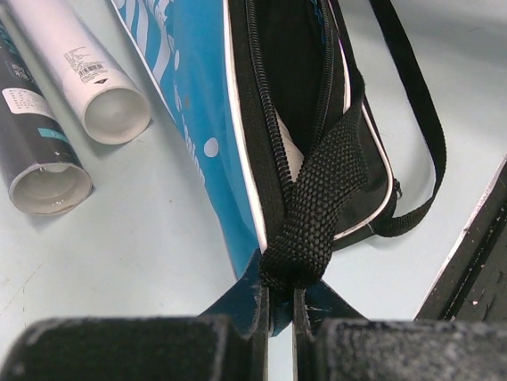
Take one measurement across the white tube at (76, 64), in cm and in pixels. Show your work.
Physical size: about 5.8 cm
Edges: (54, 79), (103, 48)
Size in pixels = sqrt((103 - 54)^2 + (79 - 48)^2) = 58 px
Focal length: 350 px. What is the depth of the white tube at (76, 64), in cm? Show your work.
Depth = focal length * physical size / size in pixels = 350 * 5.8 / 58 = 35.0 cm
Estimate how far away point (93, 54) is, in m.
0.342
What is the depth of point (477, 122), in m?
0.305
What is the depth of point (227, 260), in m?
0.299
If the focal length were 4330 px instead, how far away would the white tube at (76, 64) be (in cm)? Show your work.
Depth = focal length * physical size / size in pixels = 4330 * 5.8 / 58 = 433.0 cm
